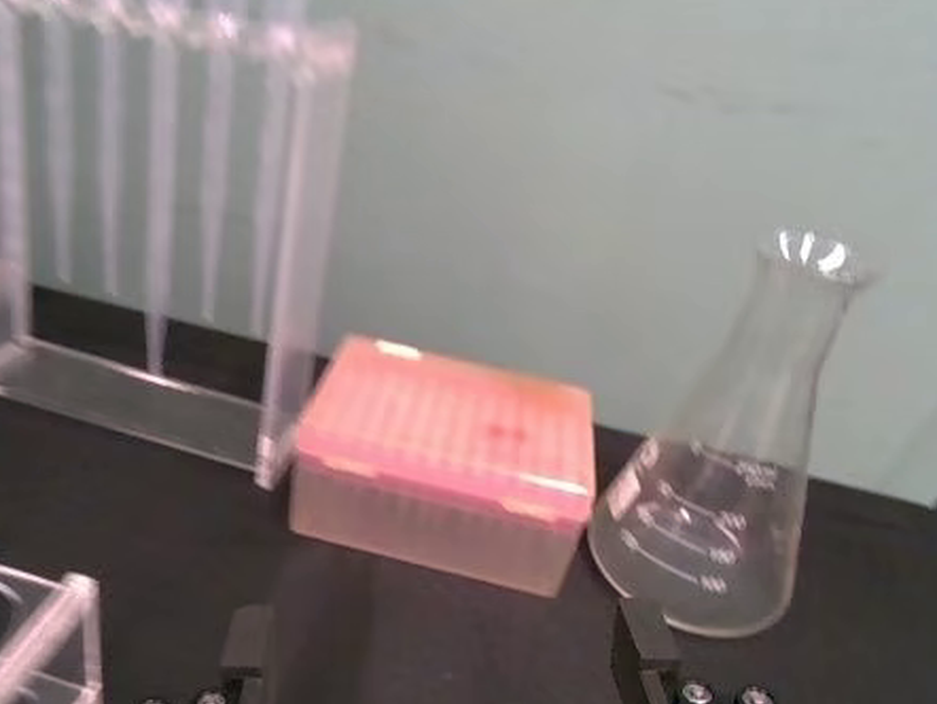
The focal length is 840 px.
(1) Please check if the pink tip box's width goes beyond 8in.
Solution: No.
(2) How far is the pink tip box from where the picture was taken?
Solution: 12.4in.
(3) Please report the distance between the lens and the conical flask.
Solution: 12.3in.
(4) I want to know how far the conical flask at 696,524 is from the pink tip box at 448,465.
Solution: 3.8in.
